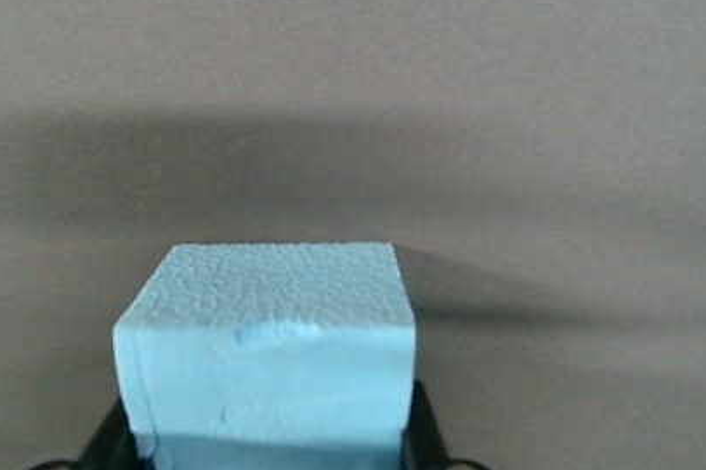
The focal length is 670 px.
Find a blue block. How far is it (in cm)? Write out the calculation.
Position in the image: (262, 356)
Opposite edges: (130, 422), (405, 422)
Size in pixels = 405 - 130 = 275 px
Physical size: about 5.3 cm
Distance from the camera = focal length * physical size / size in pixels = 670 * 5.3 / 275 = 12.9 cm
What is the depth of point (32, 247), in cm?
19.6
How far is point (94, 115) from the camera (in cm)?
18.3
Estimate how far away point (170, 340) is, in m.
0.13
